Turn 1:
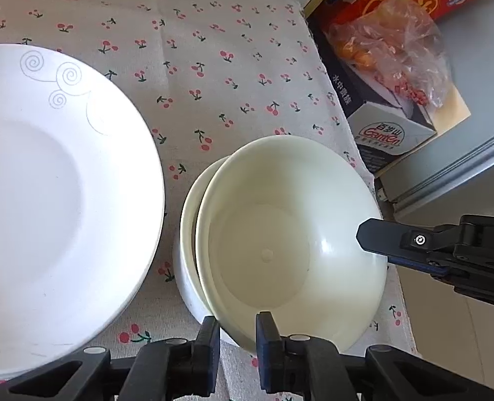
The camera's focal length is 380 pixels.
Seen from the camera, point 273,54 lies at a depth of 0.370 m.
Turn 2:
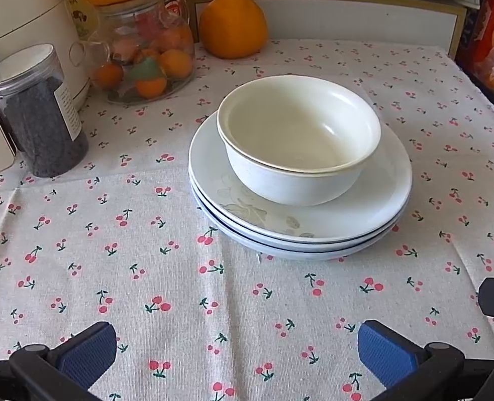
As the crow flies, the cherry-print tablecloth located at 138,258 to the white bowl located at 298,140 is 0.148 m.
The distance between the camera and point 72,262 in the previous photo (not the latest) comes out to 0.173 m.
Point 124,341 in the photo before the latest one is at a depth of 0.176 m.
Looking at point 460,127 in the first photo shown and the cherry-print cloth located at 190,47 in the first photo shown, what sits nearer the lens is the cherry-print cloth located at 190,47 in the first photo shown.
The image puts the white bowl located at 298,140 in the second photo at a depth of 0.282 m.
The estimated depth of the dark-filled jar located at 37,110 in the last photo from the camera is 0.287 m.
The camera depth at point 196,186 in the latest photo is 0.259 m.
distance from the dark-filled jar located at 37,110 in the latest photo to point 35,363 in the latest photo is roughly 0.275 m
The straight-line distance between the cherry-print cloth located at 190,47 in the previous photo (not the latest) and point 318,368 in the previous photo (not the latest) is 0.294 m.
